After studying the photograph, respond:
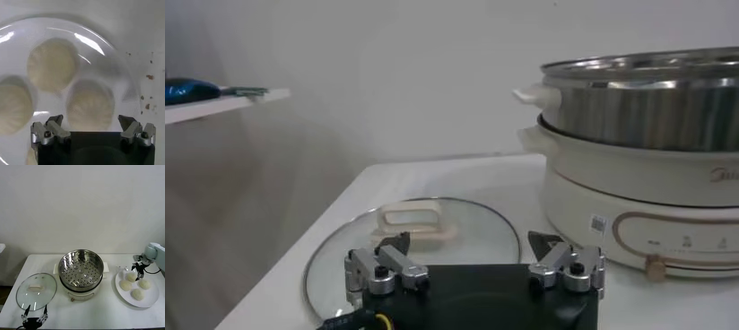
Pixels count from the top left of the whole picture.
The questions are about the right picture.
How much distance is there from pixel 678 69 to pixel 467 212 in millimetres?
332

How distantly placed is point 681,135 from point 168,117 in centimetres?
59.8

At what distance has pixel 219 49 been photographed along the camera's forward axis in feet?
2.247

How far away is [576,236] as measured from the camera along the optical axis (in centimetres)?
36.0

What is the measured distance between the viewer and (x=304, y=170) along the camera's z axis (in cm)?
78.6

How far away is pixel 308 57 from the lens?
0.679 m

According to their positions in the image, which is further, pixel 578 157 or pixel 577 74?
pixel 578 157

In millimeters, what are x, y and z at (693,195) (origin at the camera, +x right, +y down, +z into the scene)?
(222, 26, 272)

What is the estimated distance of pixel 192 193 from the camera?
2.732ft

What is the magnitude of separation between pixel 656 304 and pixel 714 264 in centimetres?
6.8

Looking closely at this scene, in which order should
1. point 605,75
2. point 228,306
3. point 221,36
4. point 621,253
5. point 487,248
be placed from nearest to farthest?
1. point 605,75
2. point 621,253
3. point 487,248
4. point 221,36
5. point 228,306

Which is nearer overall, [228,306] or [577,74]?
[577,74]

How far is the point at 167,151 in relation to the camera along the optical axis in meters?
0.787

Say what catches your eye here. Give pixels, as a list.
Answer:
- cover (413,235)

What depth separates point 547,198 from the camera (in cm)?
42.1

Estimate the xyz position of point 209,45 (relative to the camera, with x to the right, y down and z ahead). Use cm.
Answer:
(-57.5, -28.7, 68.3)

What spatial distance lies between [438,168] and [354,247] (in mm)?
303

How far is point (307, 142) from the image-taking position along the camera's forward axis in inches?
29.79
